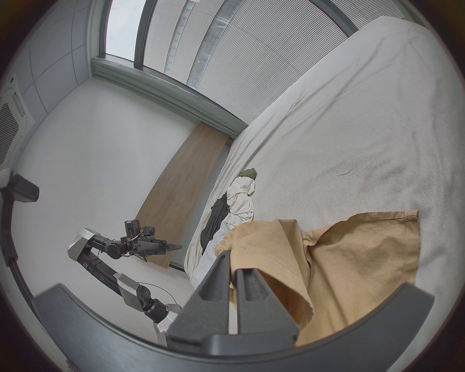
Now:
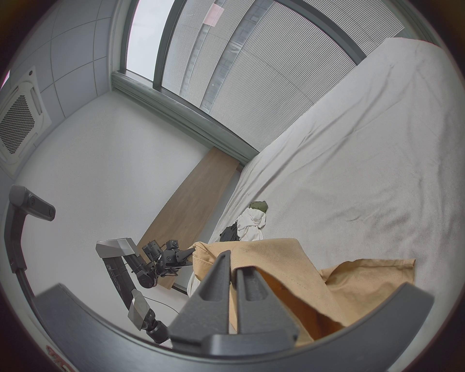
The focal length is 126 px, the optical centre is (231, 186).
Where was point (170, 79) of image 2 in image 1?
[152, 58]
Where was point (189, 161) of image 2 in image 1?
[177, 138]
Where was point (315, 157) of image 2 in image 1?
[303, 120]
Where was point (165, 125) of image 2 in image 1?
[149, 104]
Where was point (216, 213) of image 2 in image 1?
[207, 189]
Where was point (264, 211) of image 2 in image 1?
[253, 178]
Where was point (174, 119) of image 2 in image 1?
[158, 97]
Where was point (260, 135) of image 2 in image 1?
[250, 108]
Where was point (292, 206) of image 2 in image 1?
[281, 169]
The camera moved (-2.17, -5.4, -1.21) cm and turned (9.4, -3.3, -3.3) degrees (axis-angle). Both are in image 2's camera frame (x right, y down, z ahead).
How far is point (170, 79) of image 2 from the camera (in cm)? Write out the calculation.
In image 1: (152, 58)
Lens distortion: too large to triangulate
Depth ≈ 116.2 cm
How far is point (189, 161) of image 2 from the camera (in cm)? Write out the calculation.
In image 1: (177, 138)
Lens distortion: too large to triangulate
Depth ≈ 137.8 cm
